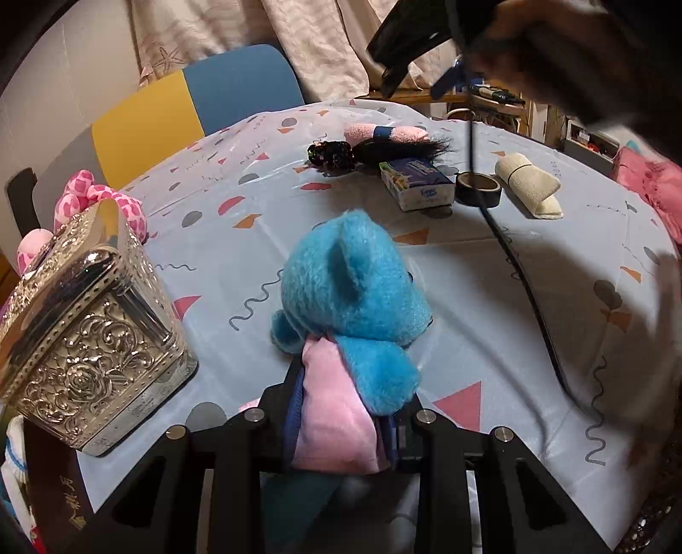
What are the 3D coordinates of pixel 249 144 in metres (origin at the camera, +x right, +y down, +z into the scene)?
(-0.174, -0.299, 0.427)

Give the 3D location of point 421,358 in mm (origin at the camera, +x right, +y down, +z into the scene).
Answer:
(43, 31, 128)

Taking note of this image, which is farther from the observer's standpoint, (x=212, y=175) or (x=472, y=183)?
(x=212, y=175)

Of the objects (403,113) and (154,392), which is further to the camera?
(403,113)

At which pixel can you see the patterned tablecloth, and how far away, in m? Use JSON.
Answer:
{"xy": [532, 264], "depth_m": 0.156}

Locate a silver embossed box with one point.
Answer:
(85,324)

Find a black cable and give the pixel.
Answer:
(528,290)

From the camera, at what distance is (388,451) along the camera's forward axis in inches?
2.77

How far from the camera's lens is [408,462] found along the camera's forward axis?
6.3 cm

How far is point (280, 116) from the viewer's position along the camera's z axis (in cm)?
44.6

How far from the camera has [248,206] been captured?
0.278 meters

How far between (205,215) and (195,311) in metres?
0.168

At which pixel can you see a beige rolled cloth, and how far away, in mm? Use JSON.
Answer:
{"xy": [528, 183], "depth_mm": 194}

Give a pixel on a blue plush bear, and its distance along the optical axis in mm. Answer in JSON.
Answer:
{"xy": [354, 289], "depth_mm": 99}

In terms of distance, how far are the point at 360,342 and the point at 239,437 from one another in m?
0.057

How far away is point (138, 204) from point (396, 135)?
1.179ft

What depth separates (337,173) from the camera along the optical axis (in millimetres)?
301

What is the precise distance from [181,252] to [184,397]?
0.172m

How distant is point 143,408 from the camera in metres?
0.112

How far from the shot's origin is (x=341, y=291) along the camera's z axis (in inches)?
3.94

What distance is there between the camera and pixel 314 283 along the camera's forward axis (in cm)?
10.4

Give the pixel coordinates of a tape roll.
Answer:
(479, 184)

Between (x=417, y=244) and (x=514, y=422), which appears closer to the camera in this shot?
(x=514, y=422)
